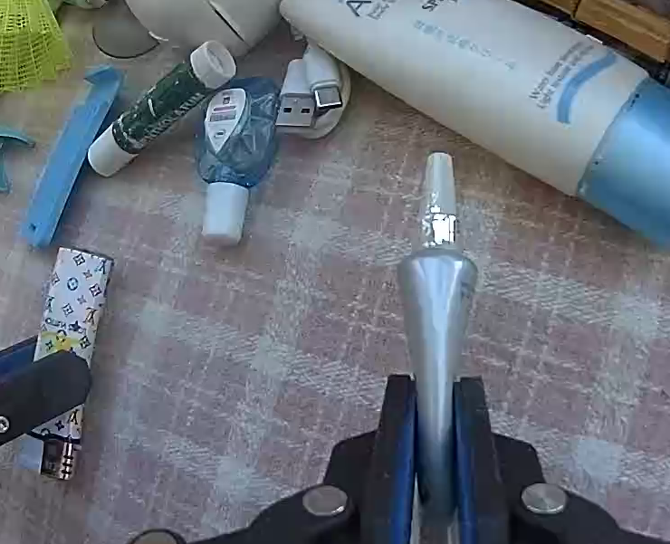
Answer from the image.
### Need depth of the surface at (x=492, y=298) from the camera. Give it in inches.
5.7 in

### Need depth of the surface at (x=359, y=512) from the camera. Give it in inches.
3.1 in

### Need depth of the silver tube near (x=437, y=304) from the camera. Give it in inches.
4.2 in

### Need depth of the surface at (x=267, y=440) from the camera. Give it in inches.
6.2 in

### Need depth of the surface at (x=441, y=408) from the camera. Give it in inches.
4.0 in

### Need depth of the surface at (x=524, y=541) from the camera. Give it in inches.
2.8 in

